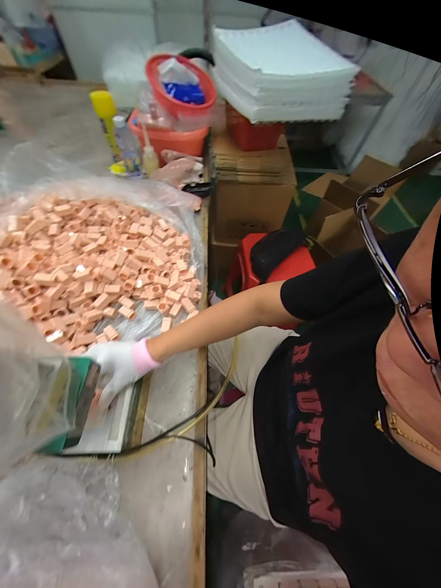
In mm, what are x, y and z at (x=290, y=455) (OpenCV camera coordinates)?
(97, 226, 281)

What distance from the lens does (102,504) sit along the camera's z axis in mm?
301

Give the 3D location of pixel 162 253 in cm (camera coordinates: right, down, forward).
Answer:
(-14.8, -10.3, 51.1)

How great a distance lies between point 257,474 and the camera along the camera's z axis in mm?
394

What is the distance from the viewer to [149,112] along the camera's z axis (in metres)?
0.61

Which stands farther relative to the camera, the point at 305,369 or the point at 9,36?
the point at 9,36

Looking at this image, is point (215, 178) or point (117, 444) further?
point (215, 178)

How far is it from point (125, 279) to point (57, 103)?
1376 millimetres

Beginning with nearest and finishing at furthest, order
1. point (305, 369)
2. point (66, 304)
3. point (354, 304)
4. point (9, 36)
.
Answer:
1. point (354, 304)
2. point (305, 369)
3. point (66, 304)
4. point (9, 36)

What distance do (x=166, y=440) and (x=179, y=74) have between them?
100.4 centimetres

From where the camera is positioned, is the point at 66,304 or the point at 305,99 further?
the point at 305,99

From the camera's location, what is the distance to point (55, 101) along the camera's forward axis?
1107 mm

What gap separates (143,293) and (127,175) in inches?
21.36

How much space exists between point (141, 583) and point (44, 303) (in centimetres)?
45.5

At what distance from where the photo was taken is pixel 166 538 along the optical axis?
0.30m

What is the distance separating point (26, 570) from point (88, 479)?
0.11 metres

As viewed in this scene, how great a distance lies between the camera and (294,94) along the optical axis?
540 millimetres

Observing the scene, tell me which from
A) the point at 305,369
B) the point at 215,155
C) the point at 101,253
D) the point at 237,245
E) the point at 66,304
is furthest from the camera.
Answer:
the point at 237,245

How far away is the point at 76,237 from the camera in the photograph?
515 mm

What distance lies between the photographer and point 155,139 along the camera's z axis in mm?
687

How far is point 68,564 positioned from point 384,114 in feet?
8.77

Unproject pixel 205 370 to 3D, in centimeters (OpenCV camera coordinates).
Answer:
(-3.0, 15.6, 41.1)

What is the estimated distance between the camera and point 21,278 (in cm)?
41.5
